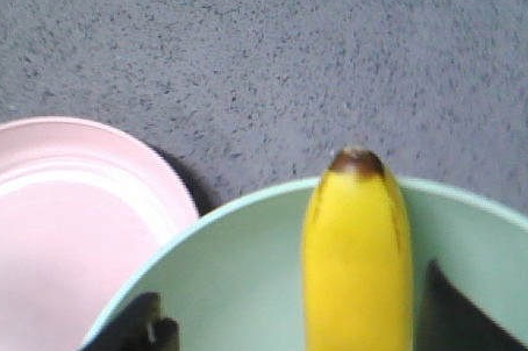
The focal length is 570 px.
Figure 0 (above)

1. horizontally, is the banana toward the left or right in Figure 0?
right
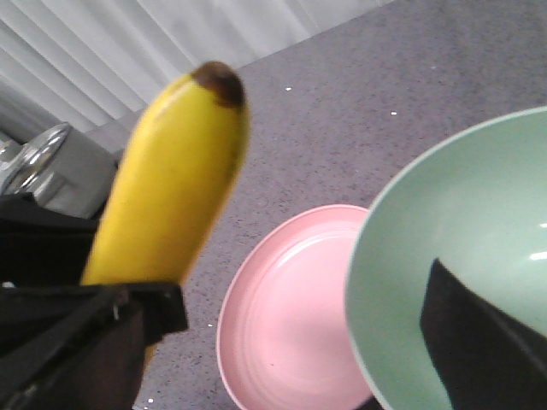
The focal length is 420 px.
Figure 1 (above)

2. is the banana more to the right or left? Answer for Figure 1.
left
